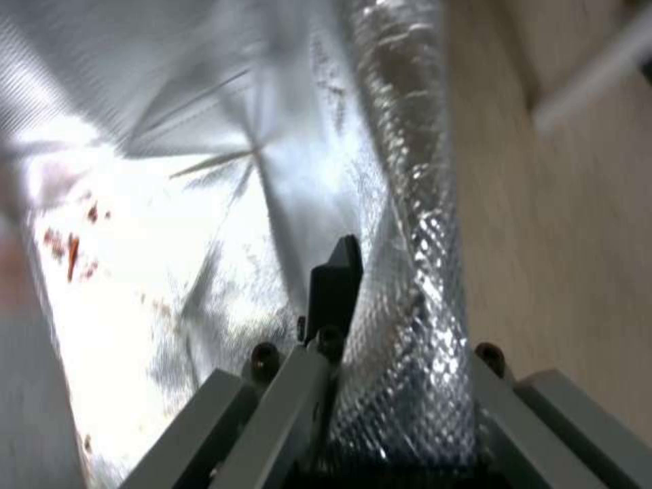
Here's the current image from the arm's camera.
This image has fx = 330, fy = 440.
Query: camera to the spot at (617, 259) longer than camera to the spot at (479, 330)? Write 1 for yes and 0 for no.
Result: 1
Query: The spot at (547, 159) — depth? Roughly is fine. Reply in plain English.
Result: The spot at (547, 159) lies at roughly 556 millimeters from the camera.
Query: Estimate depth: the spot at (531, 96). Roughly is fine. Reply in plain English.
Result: The depth at the spot at (531, 96) is 594 millimeters.
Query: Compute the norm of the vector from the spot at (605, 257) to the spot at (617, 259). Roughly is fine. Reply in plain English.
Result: The estimated distance from the spot at (617, 259) to the spot at (605, 257) is 27 millimeters.
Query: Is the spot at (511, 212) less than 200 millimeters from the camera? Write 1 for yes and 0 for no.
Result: 0
